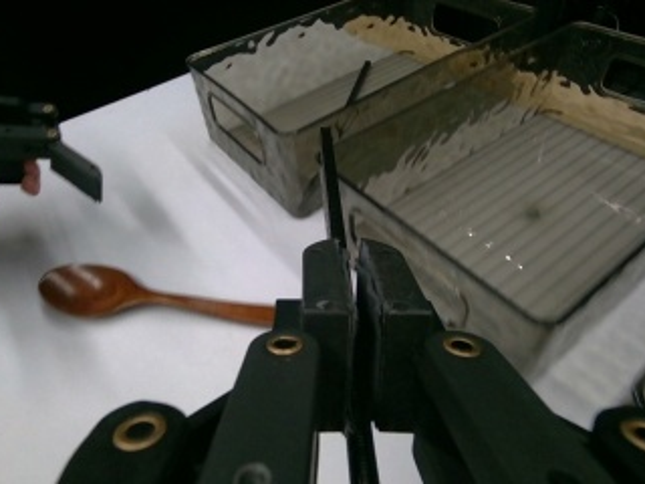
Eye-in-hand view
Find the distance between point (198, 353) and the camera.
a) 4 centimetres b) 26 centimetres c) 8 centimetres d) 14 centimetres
b
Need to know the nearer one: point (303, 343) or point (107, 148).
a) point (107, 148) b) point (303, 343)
b
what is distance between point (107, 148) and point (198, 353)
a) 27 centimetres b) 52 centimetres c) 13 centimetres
a
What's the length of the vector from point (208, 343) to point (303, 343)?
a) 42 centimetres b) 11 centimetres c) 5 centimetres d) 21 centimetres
d
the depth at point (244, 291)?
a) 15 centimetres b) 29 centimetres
b
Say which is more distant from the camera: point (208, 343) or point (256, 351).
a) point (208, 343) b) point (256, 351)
a
